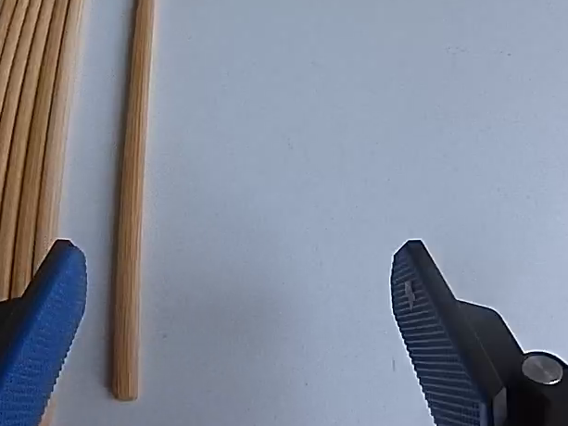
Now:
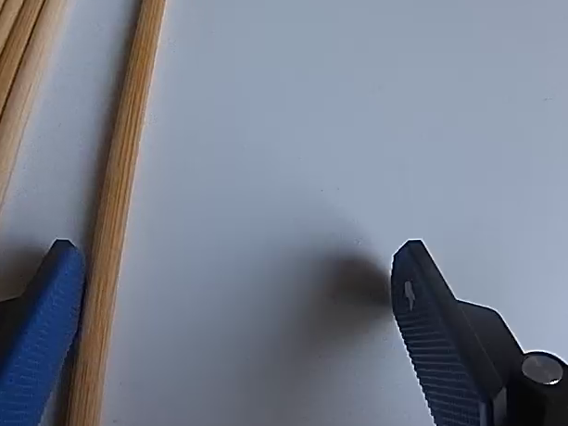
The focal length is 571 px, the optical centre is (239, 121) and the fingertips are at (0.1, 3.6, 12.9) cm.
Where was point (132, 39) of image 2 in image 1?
[131, 62]
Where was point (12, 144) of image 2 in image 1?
[57, 171]
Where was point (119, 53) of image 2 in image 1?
[121, 76]
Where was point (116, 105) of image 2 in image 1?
[123, 123]
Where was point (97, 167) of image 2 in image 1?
[115, 181]
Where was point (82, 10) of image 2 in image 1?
[91, 44]
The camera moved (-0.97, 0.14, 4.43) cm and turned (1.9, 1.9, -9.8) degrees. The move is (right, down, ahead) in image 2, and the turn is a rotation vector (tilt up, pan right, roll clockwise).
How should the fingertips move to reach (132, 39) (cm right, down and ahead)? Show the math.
Match in image 1: (131, 62)
Lens distortion: small
Corrected for the turn = (131, 62) rotated by (-1.9, -1.9, 9.8) degrees = (122, 61)
Disparity in y = 61 − 39 = 22 px
Pixels from centre = 61 − 121 = -60 px
Depth = (focal length × move down − pixels from centre × move ahead) / disparity = (571 × 0.14 − (-60) × 4.43) / 22 = (79.94 − (-265.8)) / 22 = 345.74 / 22 = 15.7 cm
Right of the camera = (x − centre x) × depth / focal length = (132 − 239) × 15.7 / 571 = -2.9 cm
Down from the camera = (y − centre y) × depth / focal length = (39 − 121) × 15.7 / 571 = -2.3 cm
Offset = (right, down, depth) − fingertips = (-2.9, -2.3, 15.7) − (0.1, 3.6, 12.9) = (-3.0, -5.9, 2.8) cm
Between the fingers? no
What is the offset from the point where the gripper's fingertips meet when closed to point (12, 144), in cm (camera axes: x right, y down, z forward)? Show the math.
Match in image 1: (57, 171)
Lens distortion: too large to triangulate
Estimated depth ≈ 14.0 cm
Right of the camera ≈ -5.9 cm
Down from the camera ≈ 0.6 cm
Offset = (right, down, depth) − fingertips = (-5.9, 0.6, 14.0) − (0.1, 3.6, 12.9) = (-6.0, -3.0, 1.1) cm
Between the fingers? no
